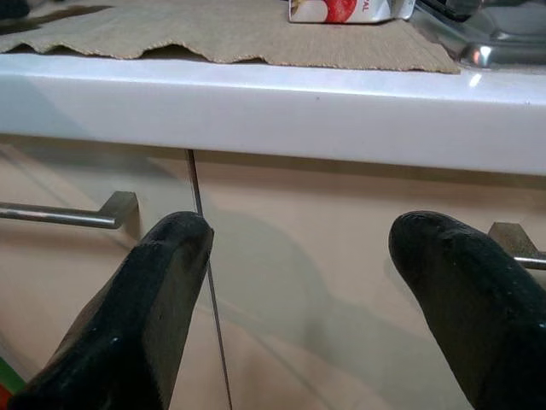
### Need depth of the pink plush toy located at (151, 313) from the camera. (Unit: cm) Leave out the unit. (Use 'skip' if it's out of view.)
skip

